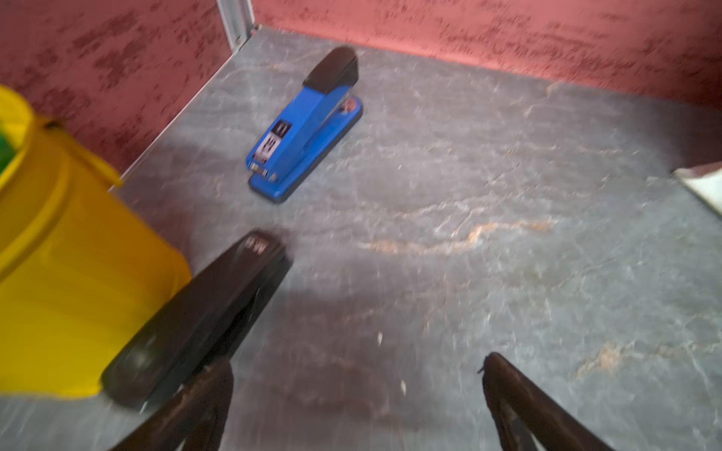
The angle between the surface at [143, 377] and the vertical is 80°.
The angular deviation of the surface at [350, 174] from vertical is 90°.
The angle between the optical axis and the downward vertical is 33°.
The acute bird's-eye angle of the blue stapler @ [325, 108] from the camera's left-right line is 60°.
